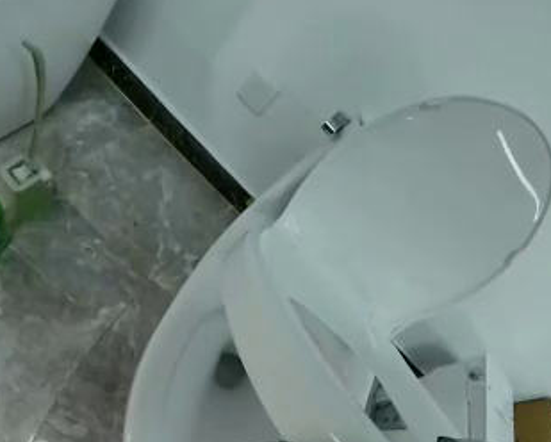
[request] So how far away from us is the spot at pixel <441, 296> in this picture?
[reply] 40.5 centimeters
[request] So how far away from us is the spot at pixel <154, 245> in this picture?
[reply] 76.9 centimeters
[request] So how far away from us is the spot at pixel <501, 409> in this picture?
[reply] 52.7 centimeters
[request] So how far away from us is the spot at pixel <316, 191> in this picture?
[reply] 41.1 centimeters
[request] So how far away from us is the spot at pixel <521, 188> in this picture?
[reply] 30.6 centimeters
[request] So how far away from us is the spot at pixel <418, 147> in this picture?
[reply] 34.6 centimeters
